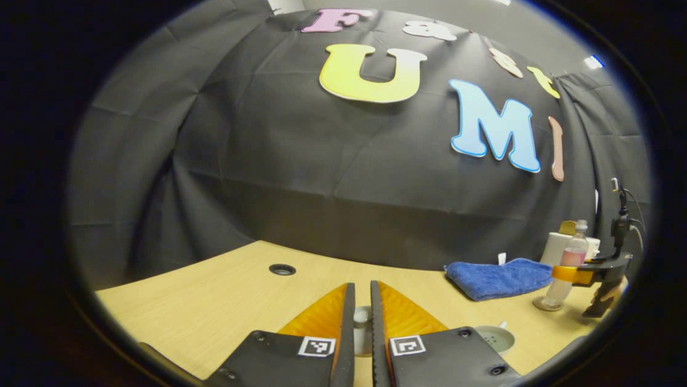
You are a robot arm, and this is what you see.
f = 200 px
depth from camera for the spot at pixel [313, 233]
Measure in millimetres. No need to be exact.
Around 532 mm.
depth of the cloth @ [499, 278]
Measure in millimetres. No need to be exact.
Around 328 mm.
How far into the scene is the spot at pixel [478, 162], counting from the camera? Measure in millimetres. No need to be exact.
Around 468 mm.
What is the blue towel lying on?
The wooden table
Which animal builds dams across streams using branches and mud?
The beaver
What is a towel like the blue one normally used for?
It is used for wiping or drying things.
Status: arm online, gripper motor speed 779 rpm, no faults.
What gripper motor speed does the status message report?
779 rpm
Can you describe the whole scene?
A gripper with orange and black fingers reaches over a light wooden table that holds a blue towel, with a clear bottle near another device on the right. Behind the table hangs a black curtain decorated with large colourful letters. The view is round and curved, as if through a fisheye lens.
I need to know if the spot at pixel [396, 197] is closer than 300 mm to the camera. Yes or no?
No.
